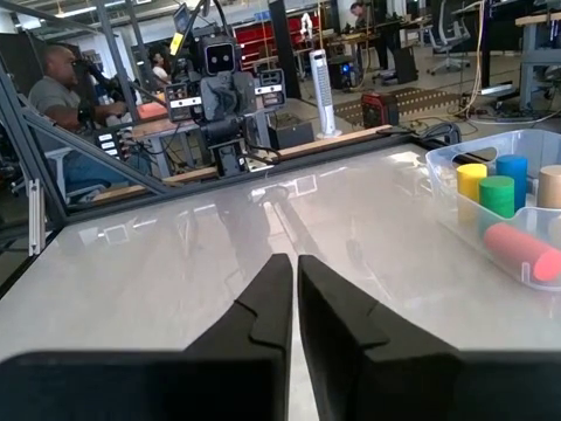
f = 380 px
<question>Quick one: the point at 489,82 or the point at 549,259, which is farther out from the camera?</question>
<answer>point at 489,82</answer>
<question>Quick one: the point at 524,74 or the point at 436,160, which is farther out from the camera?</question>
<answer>point at 524,74</answer>
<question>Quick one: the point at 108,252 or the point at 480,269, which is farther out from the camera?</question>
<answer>point at 108,252</answer>
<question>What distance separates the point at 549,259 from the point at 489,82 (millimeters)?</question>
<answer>3057</answer>
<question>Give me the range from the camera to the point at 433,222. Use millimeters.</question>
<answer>450</answer>
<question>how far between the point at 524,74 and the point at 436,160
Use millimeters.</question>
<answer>2703</answer>
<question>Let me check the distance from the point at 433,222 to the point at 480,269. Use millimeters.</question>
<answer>99</answer>
